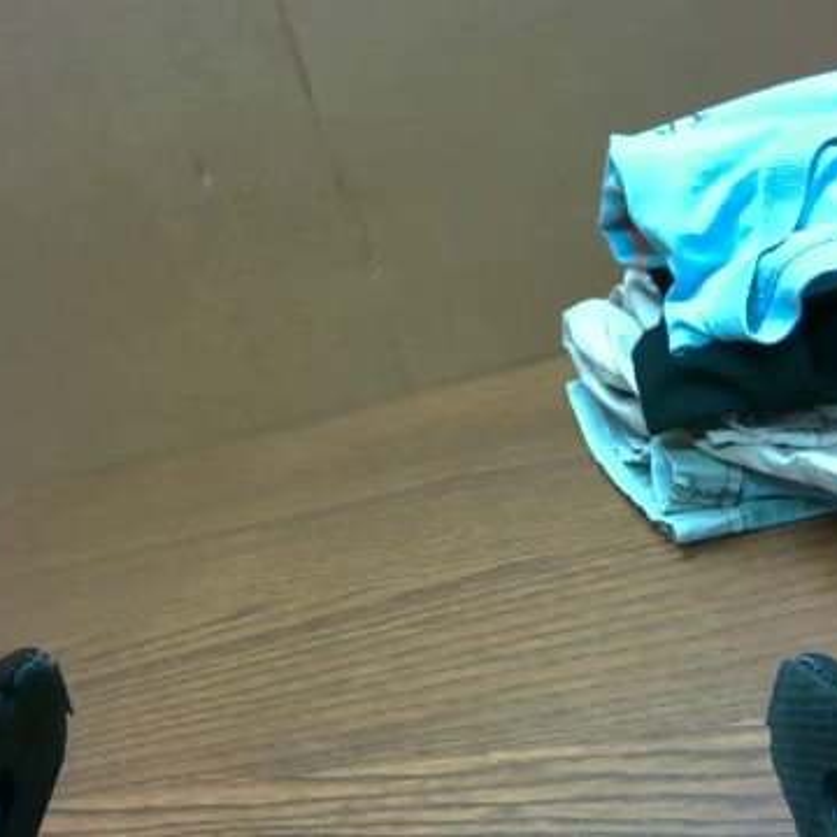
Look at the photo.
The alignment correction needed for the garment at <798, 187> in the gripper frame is 6.2 inches to the right and 1.1 inches up.
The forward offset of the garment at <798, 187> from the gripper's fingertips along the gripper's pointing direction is 10.0 inches.
